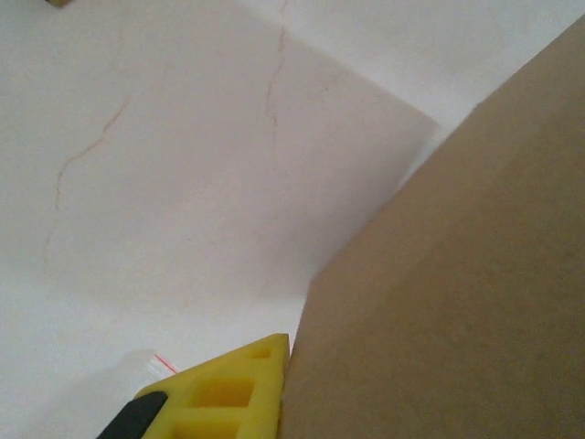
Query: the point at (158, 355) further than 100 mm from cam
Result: yes
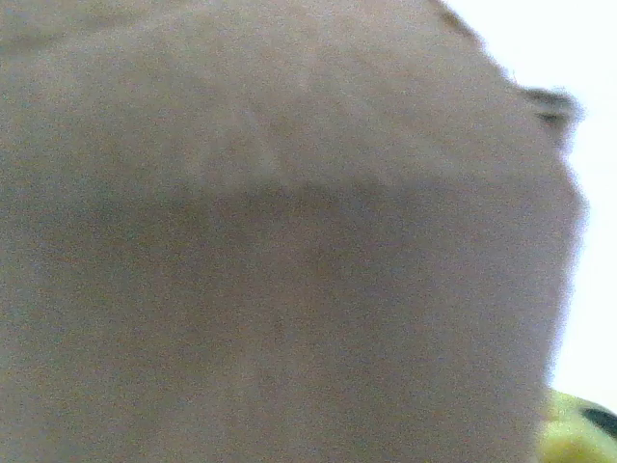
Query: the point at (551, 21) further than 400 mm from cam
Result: no
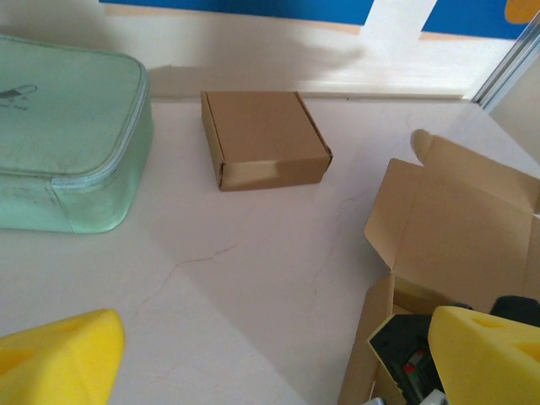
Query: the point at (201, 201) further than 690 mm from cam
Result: no
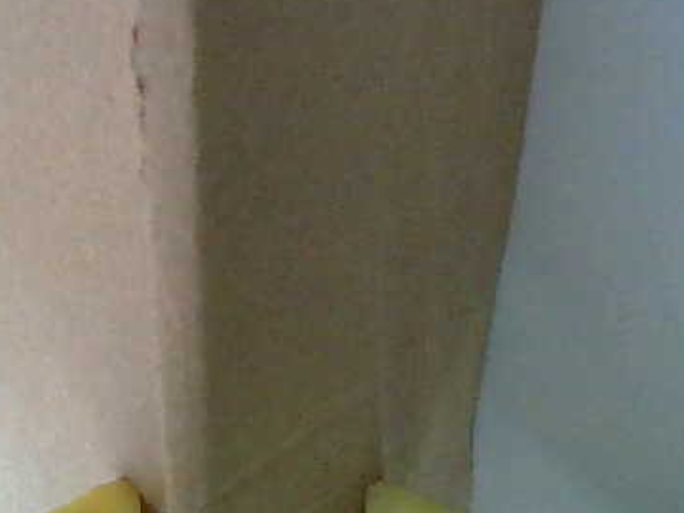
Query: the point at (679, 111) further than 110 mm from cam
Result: no
